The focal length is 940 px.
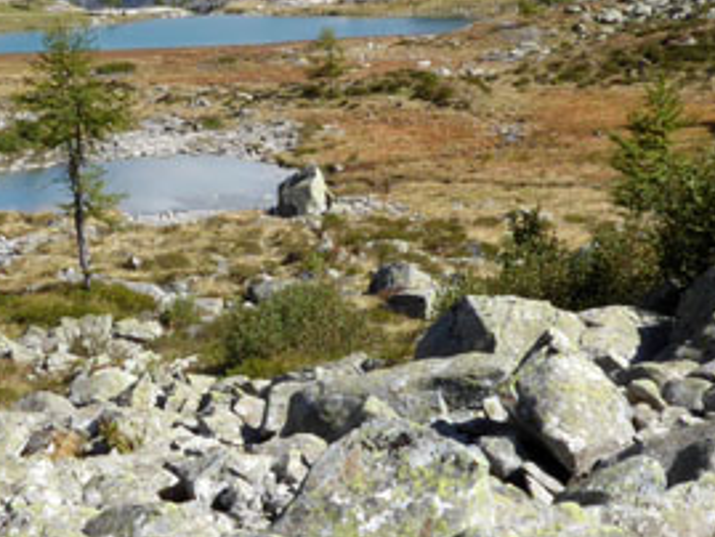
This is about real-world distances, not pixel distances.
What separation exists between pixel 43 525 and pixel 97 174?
1043 inches

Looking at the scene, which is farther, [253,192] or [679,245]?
[253,192]

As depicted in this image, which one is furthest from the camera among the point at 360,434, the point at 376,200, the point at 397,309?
the point at 376,200

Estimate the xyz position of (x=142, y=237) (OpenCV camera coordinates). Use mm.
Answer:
(-10310, -1463, 43332)

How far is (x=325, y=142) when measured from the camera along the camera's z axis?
6880 centimetres

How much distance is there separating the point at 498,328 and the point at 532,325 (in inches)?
29.4

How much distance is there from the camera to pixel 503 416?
11.3m

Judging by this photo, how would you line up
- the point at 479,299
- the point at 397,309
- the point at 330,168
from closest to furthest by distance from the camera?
the point at 479,299, the point at 397,309, the point at 330,168

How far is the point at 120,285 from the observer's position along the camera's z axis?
1291 inches

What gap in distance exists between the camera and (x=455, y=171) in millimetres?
55288

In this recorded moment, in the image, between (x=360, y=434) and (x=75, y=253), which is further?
(x=75, y=253)

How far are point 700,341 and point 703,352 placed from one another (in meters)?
0.33

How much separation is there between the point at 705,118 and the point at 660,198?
147 feet

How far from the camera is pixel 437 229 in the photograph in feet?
135

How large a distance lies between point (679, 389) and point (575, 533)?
18.8 ft

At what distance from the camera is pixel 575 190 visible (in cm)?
4917

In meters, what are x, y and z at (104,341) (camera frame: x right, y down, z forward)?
(-7.17, 2.04, 25.80)

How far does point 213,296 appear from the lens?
32.9 m

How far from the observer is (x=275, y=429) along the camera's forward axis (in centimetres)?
1555

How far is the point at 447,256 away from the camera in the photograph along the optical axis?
1461 inches

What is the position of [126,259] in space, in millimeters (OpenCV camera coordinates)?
(-10019, -411, 39220)

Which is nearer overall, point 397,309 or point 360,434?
point 360,434

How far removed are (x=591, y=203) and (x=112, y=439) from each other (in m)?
34.0
